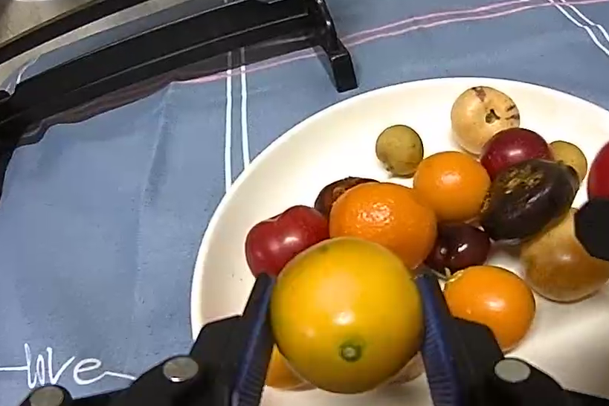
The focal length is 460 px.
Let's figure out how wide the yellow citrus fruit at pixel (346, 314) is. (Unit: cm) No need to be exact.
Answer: Edge to edge, the yellow citrus fruit at pixel (346, 314) spans 3 cm.
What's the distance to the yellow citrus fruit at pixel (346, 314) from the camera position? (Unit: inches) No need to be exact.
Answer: The range from the camera to the yellow citrus fruit at pixel (346, 314) is 4 in.
